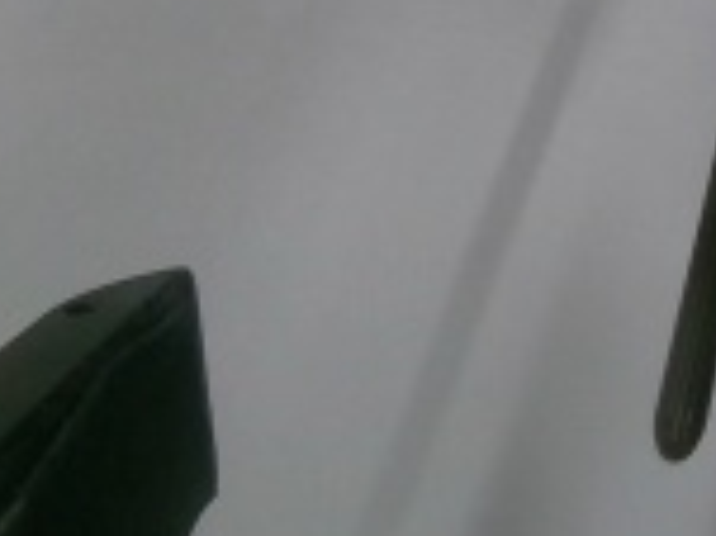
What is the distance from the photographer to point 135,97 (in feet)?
0.712

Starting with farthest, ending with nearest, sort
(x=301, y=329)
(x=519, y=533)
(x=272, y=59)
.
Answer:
(x=272, y=59) > (x=301, y=329) > (x=519, y=533)

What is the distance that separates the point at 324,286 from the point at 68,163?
0.192 ft

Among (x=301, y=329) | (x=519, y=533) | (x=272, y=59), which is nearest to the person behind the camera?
(x=519, y=533)

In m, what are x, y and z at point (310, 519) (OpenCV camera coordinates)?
(-0.007, 0.042, 0.178)

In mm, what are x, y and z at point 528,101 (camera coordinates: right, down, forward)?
(34, -33, 202)

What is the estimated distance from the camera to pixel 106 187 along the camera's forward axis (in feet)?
0.689

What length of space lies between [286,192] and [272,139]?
0.040ft

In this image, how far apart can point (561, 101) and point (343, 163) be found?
0.146ft

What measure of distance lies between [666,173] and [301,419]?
0.268 ft

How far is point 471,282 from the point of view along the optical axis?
0.189 m

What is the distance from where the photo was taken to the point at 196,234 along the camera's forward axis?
0.203m

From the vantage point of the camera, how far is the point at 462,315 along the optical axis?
187 millimetres

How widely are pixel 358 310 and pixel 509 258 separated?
0.096 ft

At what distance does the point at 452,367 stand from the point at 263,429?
0.034 meters

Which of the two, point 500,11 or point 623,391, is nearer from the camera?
point 623,391

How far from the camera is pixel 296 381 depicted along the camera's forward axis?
18.8 centimetres

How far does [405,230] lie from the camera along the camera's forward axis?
0.641 feet

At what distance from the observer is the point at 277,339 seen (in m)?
0.192

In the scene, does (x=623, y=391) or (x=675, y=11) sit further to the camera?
(x=675, y=11)

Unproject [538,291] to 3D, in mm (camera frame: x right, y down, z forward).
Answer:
(33, 4, 186)

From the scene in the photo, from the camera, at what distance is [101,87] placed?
21.9cm

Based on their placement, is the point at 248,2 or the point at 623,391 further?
the point at 248,2
